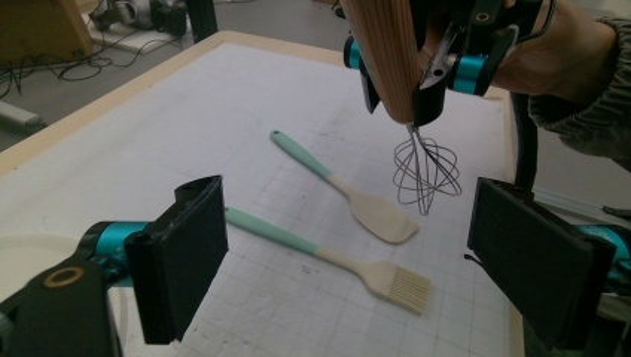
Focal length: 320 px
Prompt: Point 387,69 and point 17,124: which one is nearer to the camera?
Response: Point 387,69.

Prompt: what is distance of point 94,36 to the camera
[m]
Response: About 2.048 m.

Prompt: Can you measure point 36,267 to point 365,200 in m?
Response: About 0.287 m.

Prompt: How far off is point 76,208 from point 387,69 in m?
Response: About 0.331 m.

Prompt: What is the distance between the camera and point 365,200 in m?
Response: About 0.332 m.

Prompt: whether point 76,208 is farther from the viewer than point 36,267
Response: Yes.

